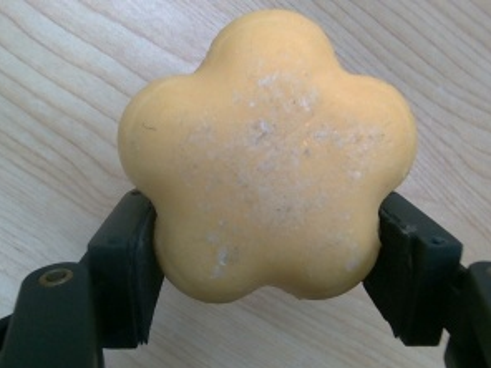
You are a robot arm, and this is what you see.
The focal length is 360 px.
Quick check: width of the flower-shaped soap seen at (x=269, y=140)? Give it in metres.
=> 0.056
